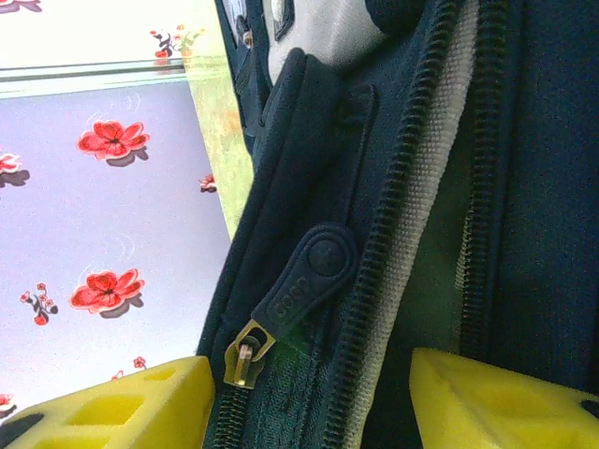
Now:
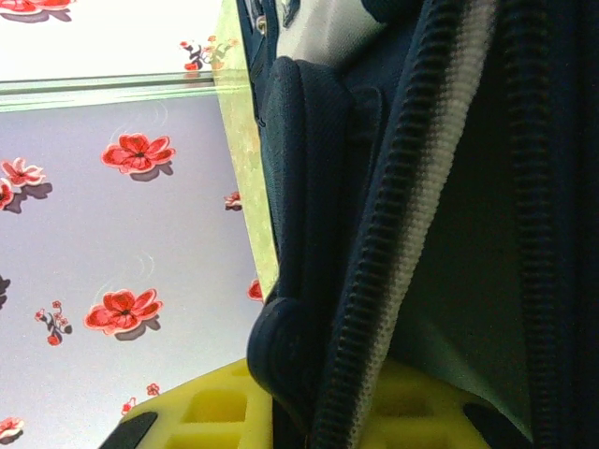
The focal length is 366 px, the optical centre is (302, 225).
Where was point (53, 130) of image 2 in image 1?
[27, 118]
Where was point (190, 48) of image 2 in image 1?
[159, 36]
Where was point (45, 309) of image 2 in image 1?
[30, 291]
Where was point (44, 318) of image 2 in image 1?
[30, 300]
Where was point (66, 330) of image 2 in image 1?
[52, 310]
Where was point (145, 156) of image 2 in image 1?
[120, 142]
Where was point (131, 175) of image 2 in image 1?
[107, 161]
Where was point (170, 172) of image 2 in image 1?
[146, 157]
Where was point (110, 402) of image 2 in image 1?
[99, 375]
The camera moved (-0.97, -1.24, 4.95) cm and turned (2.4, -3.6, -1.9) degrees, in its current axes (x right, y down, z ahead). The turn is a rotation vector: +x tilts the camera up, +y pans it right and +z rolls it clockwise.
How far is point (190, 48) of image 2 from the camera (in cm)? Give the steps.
Match in image 1: (159, 36)
Lens distortion: small
Corrected for the turn = (159, 36) rotated by (-2.4, 3.6, 1.9) degrees = (193, 55)
Disparity in y = 55 - 48 = 7 px, too small to triangulate
Depth: about 57.9 cm
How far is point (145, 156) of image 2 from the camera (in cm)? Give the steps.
Match in image 1: (120, 142)
Lens distortion: small
Corrected for the turn = (120, 142) rotated by (-2.4, 3.6, 1.9) degrees = (152, 155)
Disparity in x = 152 - 145 = 7 px, too small to triangulate
Depth: about 64.9 cm
